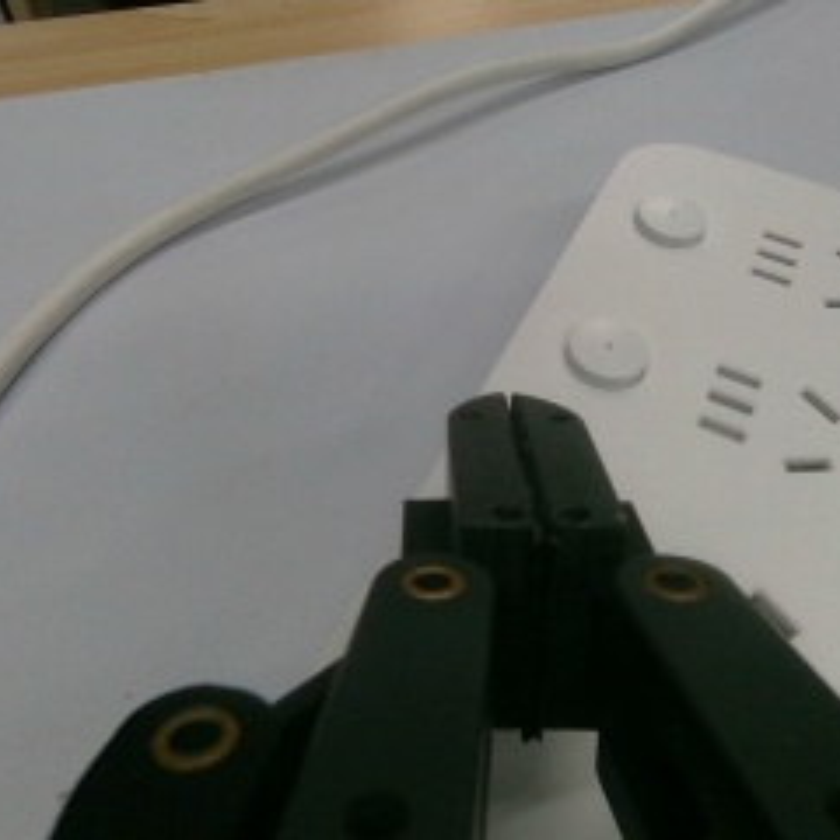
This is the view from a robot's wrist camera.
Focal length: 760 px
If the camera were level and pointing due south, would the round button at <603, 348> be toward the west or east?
West.
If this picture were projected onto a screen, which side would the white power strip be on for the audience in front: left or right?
Right.
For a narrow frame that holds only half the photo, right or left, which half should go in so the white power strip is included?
Right.
